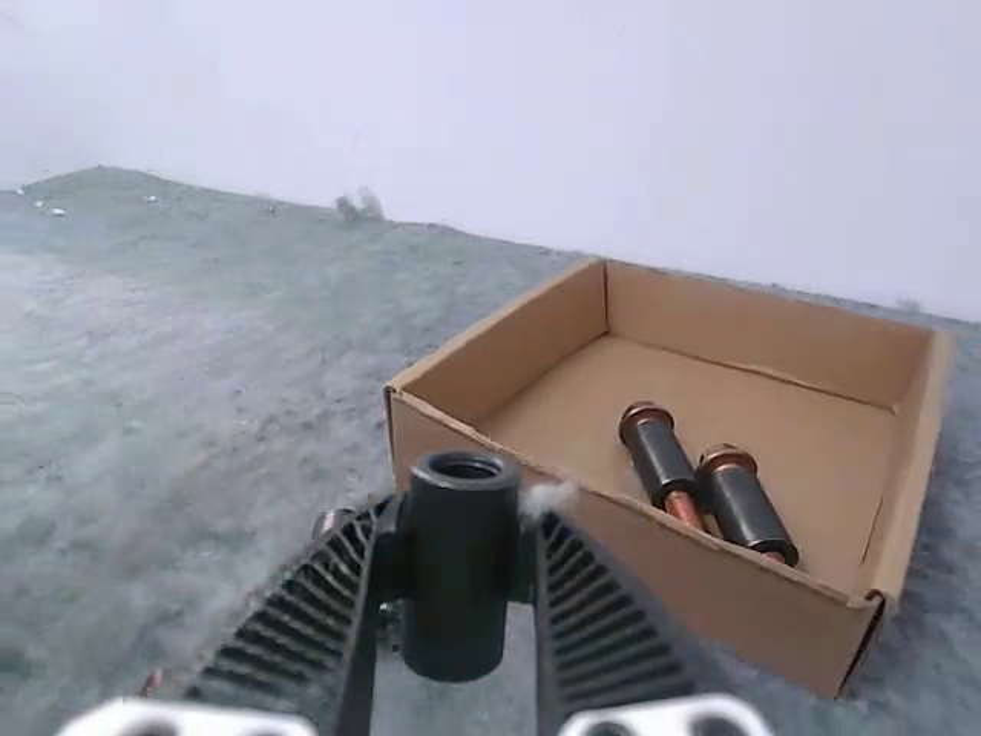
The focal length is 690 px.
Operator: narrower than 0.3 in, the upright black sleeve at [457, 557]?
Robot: no
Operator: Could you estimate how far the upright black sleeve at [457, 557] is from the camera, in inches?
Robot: It's 4.2 in away.
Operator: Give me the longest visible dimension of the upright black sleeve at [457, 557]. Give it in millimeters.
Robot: 37 mm.
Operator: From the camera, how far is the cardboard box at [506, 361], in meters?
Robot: I'd say 0.275 m.
